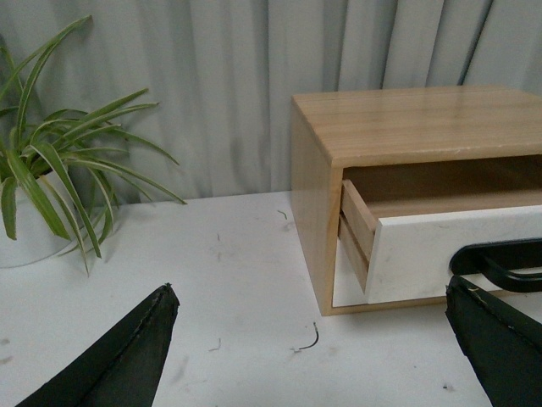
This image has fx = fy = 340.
Q1. Please determine how far apart point x=365, y=263 and point x=426, y=29 are. Use centimeters.
A1. 45.7

Q2. Please determine how far apart point x=331, y=331 and point x=235, y=259 are. Use centimeters.
A2. 19.0

Q3. Please determine how far apart point x=222, y=328 and point x=526, y=87 are. Use centimeters.
A3. 65.9

Q4. Which is more close to camera, point x=365, y=263 or point x=426, y=29?
A4. point x=365, y=263

Q5. So which is further, point x=382, y=345 or point x=235, y=259?
A5. point x=235, y=259

Q6. How far is point x=222, y=328 from me, looking through this camera? Use centimeters.
A6. 41.1

